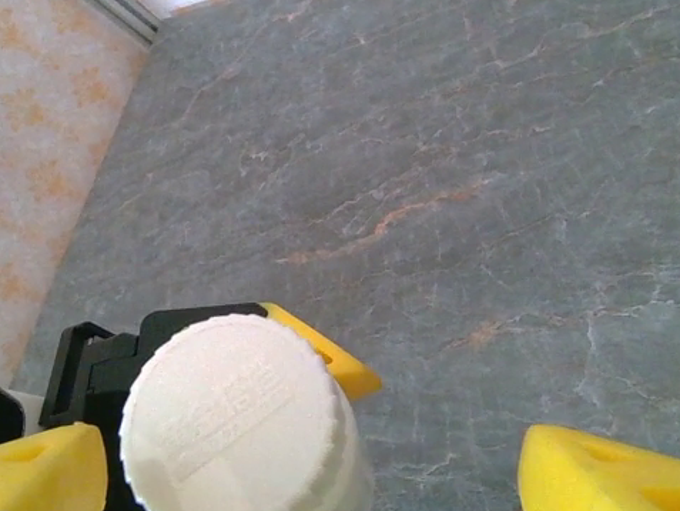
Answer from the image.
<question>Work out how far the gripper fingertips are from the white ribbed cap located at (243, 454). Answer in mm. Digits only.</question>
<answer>13</answer>
